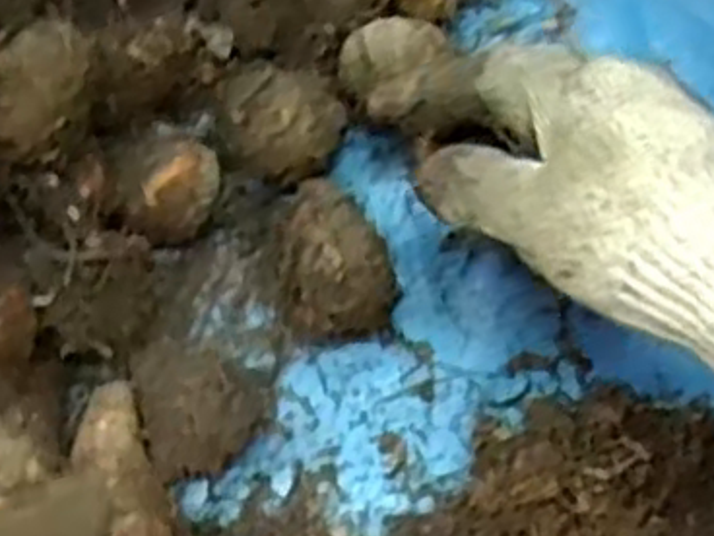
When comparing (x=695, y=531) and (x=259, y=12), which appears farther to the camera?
(x=259, y=12)

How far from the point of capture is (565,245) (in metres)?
0.366

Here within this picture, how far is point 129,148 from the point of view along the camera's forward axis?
0.465 metres

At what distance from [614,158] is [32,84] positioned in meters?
0.197

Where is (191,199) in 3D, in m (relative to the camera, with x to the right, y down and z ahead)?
(-0.065, -0.027, 0.466)

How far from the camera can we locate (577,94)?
37.2 centimetres

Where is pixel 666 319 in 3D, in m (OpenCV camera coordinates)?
(0.091, 0.015, 0.353)

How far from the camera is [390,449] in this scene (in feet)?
1.554

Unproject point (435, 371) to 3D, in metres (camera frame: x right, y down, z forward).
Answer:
(0.032, 0.042, 0.482)

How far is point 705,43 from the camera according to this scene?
52.9 centimetres

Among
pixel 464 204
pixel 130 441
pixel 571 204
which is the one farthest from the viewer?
pixel 130 441

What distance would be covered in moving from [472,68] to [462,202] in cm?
4.5

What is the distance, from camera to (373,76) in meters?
0.486

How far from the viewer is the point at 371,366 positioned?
19.03 inches

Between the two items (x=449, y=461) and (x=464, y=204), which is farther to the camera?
(x=449, y=461)

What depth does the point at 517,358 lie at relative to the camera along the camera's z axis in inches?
19.05

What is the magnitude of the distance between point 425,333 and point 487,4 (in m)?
0.156

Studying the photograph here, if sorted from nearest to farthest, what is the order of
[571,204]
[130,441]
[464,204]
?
[571,204] → [464,204] → [130,441]

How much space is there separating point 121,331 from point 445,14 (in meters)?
0.187

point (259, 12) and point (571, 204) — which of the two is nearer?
point (571, 204)

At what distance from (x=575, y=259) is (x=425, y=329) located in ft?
0.436

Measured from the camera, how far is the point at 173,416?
433mm

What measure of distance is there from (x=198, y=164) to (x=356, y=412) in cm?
11.8
